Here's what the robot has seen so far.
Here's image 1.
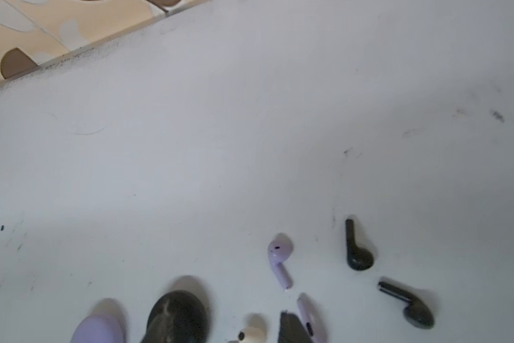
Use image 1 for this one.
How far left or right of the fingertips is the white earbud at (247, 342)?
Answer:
right: 1.7 cm
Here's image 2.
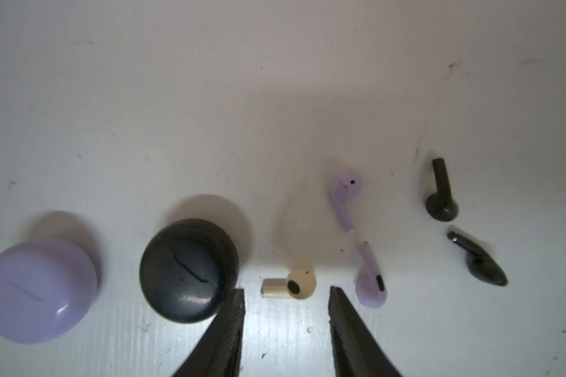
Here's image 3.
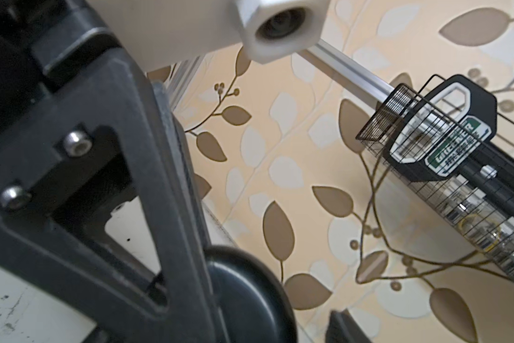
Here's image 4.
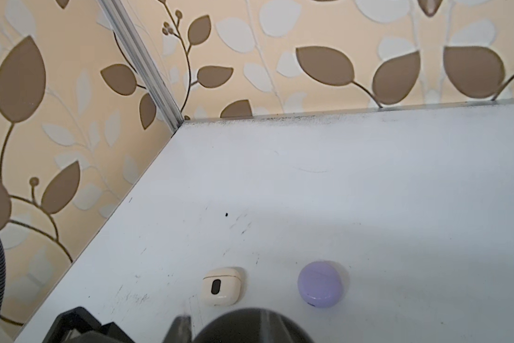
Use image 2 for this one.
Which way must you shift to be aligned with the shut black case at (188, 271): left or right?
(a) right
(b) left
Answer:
b
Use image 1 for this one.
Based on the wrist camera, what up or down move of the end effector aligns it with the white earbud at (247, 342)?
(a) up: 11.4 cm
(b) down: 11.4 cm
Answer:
b
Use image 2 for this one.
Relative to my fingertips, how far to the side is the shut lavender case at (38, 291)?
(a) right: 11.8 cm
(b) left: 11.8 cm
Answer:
b
